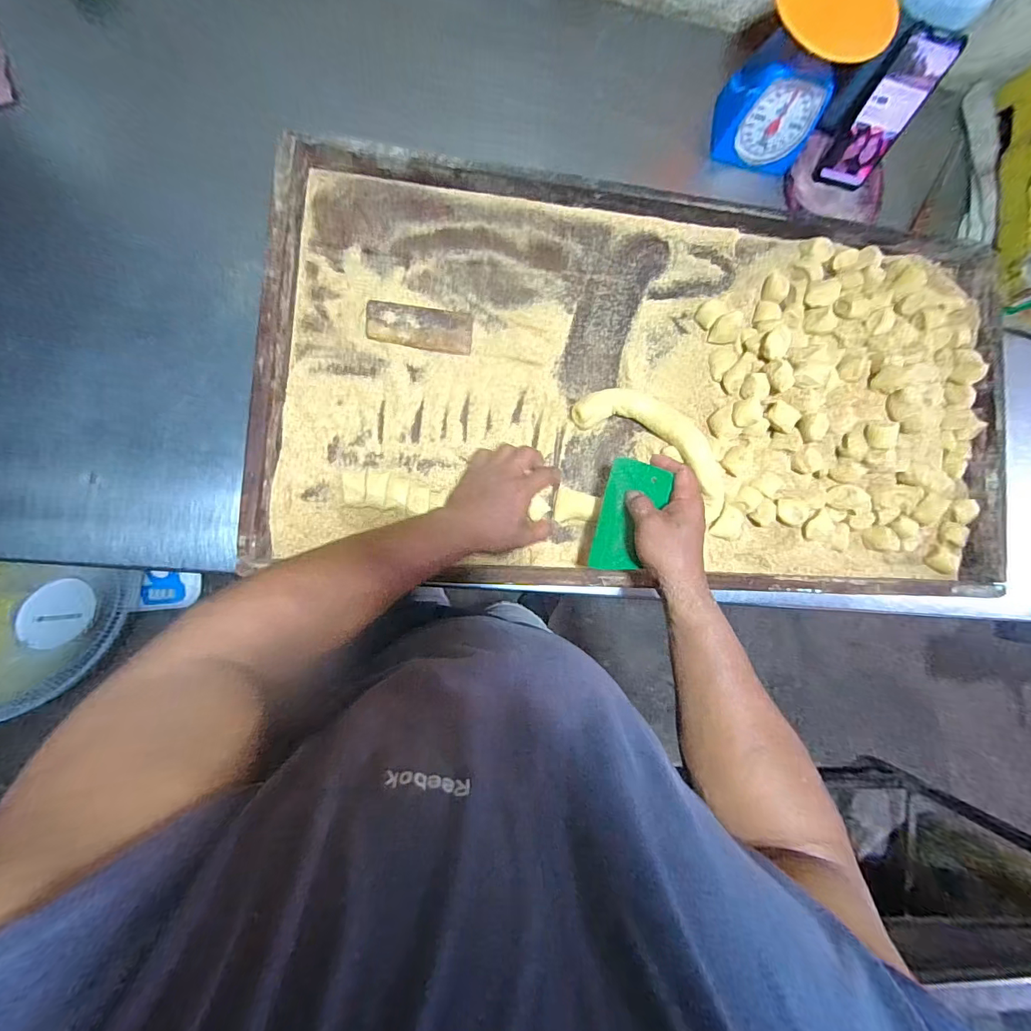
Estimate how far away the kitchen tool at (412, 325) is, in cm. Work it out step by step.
Edge pixels: (365, 321), (471, 335)
Real size across the line of sight ≈ 13.4 cm
Size in the image = sqrt((471 - 365)^2 + (335 - 321)^2) = 107 px
Focal length ≈ 450 px
Depth = focal length * real size / size in the image = 450 * 13.4 / 107 = 56.4 cm
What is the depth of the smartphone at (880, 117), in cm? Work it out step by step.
Edge pixels: (939, 31), (827, 185)
Real size across the line of sight ≈ 26.2 cm
Size in the image = sqrt((939 - 827)^2 + (185 - 31)^2) = 190 px
Depth = focal length * real size / size in the image = 450 * 26.2 / 190 = 62.1 cm
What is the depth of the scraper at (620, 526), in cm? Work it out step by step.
Edge pixels: (646, 462), (616, 571)
Real size across the line of sight ≈ 12.6 cm
Size in the image = sqrt((646 - 616)^2 + (571 - 462)^2) = 113 px
Depth = focal length * real size / size in the image = 450 * 12.6 / 113 = 50.2 cm
